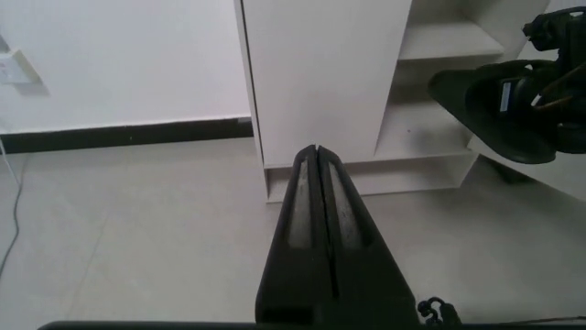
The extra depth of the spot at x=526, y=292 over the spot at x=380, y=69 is 101 millimetres.
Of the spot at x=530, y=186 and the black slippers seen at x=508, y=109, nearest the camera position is the black slippers seen at x=508, y=109.
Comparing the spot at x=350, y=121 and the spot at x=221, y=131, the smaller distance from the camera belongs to the spot at x=350, y=121.
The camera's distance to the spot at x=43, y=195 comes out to 656 millimetres.
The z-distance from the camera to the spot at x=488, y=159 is 708 millimetres.
